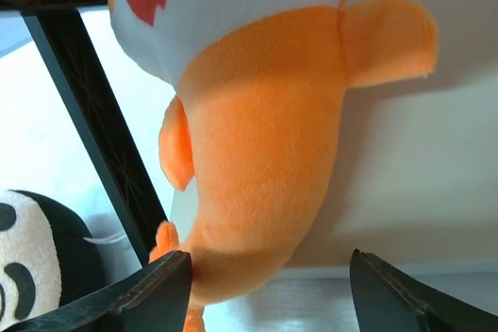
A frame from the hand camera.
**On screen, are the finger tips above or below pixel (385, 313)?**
above

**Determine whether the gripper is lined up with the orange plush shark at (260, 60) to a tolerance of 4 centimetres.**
no

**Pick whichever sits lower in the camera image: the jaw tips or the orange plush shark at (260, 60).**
the jaw tips

